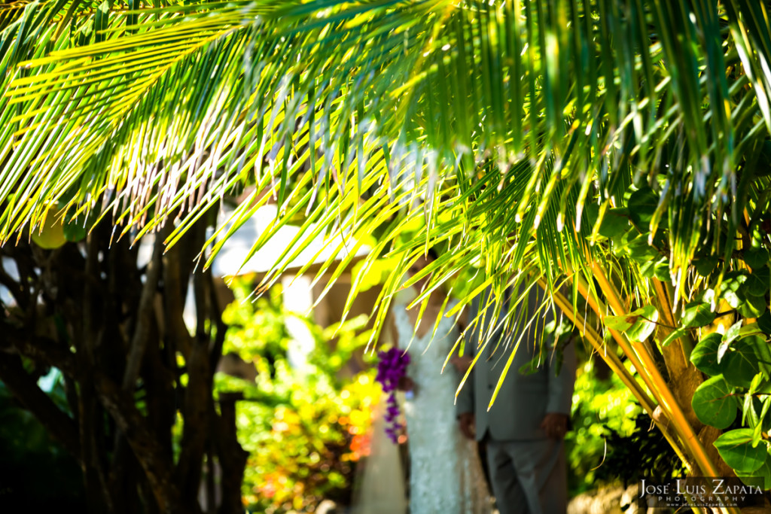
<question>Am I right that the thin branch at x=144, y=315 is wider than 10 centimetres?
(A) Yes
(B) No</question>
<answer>(B)</answer>
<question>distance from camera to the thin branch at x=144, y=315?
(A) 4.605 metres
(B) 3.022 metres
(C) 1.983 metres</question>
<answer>(A)</answer>
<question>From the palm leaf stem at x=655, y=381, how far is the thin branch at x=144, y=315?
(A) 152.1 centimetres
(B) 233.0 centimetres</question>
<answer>(B)</answer>
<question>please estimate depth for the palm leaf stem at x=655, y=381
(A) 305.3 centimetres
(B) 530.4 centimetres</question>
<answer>(A)</answer>
